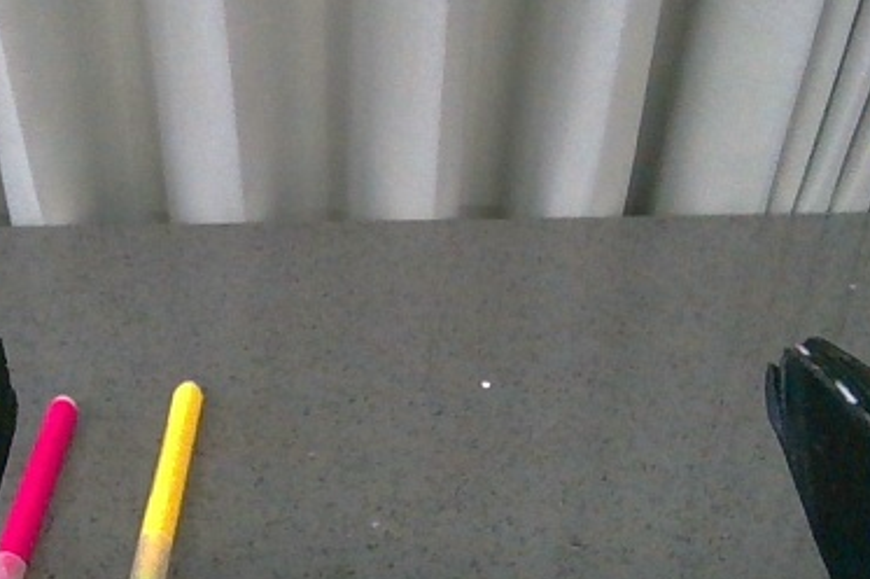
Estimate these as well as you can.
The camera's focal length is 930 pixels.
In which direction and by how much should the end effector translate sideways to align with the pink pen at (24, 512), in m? Looks like 0.14 meters left.
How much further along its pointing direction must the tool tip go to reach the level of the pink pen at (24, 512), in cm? 21 centimeters from the fingertips.
